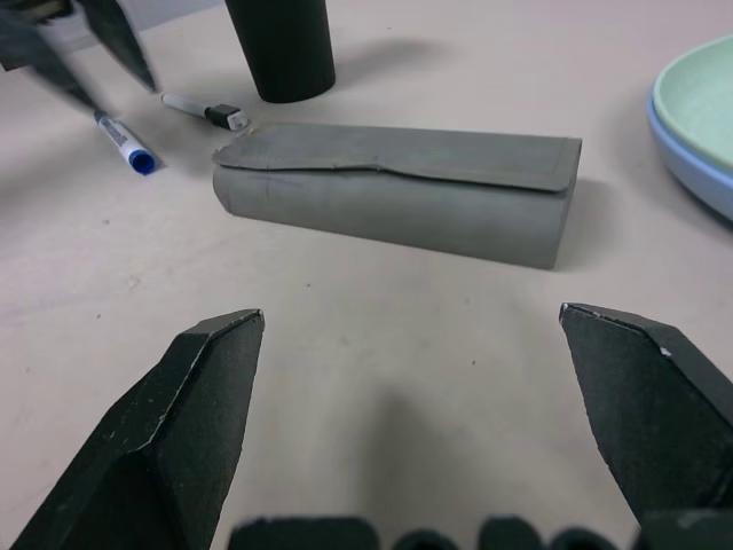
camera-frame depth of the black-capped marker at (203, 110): 31.3 centimetres
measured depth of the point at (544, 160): 15.1 centimetres
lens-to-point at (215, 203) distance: 23.1 centimetres
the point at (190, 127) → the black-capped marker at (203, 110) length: 1.5 centimetres
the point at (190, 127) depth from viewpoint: 31.1 centimetres
